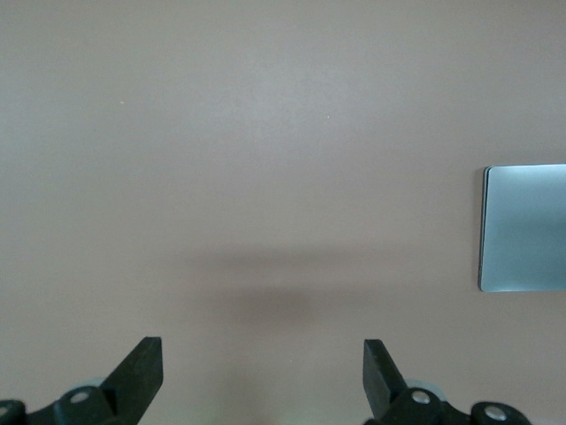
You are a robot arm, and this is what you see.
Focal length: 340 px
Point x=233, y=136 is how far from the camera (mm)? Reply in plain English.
The depth of point x=233, y=136 is 547mm.
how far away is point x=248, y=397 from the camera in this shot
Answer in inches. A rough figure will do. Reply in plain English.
From the viewpoint of this photo, point x=248, y=397 is 24in away.
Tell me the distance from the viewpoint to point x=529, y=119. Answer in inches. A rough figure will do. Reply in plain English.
The estimated depth of point x=529, y=119 from the camera is 21in.
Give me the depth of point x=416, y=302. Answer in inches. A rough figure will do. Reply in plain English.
Point x=416, y=302 is at a depth of 23in.
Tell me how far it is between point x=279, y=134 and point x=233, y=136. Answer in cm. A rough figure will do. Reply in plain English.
Measured in 3D, the distance from point x=279, y=134 to point x=233, y=136 is 7cm.
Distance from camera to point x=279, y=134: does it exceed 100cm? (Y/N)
N
